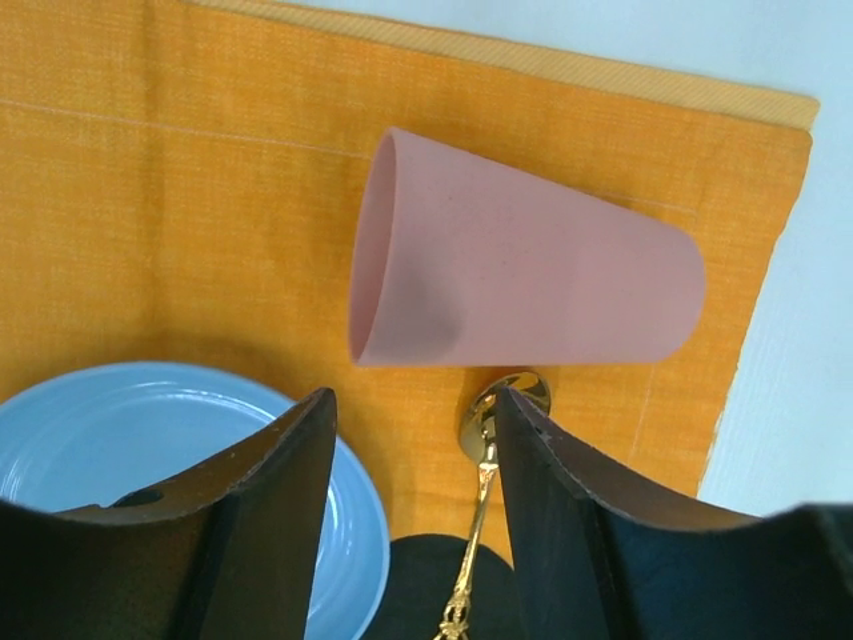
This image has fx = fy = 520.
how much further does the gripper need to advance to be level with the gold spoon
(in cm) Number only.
4.0
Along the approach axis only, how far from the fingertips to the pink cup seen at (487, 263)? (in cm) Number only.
4.4
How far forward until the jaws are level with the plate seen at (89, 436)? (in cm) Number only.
3.2
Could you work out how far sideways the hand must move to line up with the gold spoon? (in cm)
right by 2.9
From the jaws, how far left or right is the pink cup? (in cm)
right by 2.4
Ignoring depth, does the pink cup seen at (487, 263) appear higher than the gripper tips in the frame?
yes
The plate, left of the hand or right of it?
left
